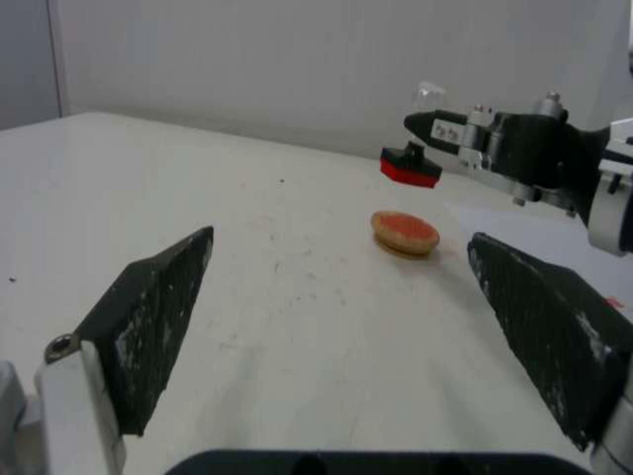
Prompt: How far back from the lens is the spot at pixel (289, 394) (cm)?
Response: About 18.3cm.

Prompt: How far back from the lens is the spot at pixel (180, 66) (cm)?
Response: About 60.4cm.

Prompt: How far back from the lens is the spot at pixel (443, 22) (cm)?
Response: About 54.4cm.

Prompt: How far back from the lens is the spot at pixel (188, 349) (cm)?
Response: About 20.1cm.

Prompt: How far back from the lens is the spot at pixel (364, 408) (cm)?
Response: About 18.1cm.

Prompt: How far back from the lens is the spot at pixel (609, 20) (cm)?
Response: About 50.5cm.

